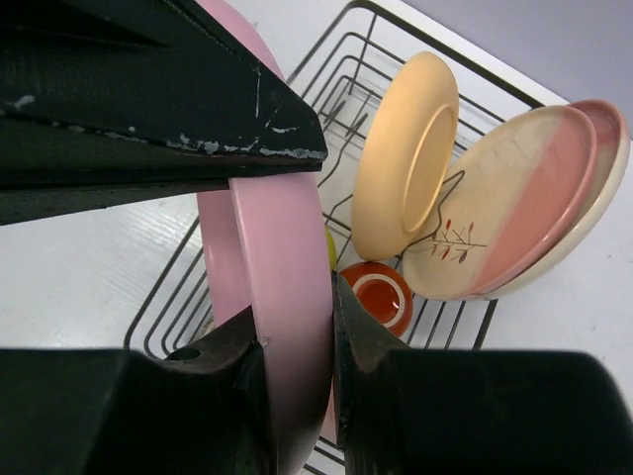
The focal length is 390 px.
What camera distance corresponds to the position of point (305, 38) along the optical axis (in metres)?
0.504

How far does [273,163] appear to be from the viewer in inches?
3.54

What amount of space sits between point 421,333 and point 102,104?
418mm

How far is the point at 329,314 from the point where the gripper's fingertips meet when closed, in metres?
0.049

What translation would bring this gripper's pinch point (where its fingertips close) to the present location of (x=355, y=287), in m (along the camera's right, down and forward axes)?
(0.033, 0.028, 0.200)

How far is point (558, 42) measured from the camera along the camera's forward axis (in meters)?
0.501

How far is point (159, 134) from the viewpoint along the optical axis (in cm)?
6.9

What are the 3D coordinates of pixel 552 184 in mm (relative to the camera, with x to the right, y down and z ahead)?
(174, -39, 294)

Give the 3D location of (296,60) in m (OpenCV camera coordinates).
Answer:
(-0.036, -0.222, 0.493)

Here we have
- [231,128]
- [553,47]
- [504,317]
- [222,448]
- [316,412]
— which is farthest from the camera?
[553,47]

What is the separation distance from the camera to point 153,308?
39.0 cm

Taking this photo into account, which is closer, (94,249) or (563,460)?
(563,460)

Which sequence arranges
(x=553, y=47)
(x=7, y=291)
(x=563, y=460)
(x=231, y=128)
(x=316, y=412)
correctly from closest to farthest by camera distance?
(x=563, y=460) → (x=231, y=128) → (x=316, y=412) → (x=7, y=291) → (x=553, y=47)

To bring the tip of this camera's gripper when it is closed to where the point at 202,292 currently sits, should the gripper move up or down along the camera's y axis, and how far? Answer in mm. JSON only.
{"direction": "down", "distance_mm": 40}

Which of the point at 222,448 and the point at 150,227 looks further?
the point at 150,227

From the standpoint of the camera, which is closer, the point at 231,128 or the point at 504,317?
the point at 231,128

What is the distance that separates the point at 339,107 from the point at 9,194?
17.73 inches

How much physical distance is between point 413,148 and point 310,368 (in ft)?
0.786

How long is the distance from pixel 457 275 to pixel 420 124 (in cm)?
13.1

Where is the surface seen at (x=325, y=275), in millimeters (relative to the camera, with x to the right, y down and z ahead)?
(0, 10, 100)

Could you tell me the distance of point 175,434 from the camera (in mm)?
42

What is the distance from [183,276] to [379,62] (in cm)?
36.7

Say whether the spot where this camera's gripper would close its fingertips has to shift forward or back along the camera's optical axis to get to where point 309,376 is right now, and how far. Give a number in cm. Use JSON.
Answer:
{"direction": "back", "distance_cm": 5.3}

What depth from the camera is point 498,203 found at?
13.40 inches

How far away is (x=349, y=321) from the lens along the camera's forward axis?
0.317 ft

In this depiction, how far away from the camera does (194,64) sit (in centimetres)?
7.9

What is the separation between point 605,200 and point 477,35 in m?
0.392
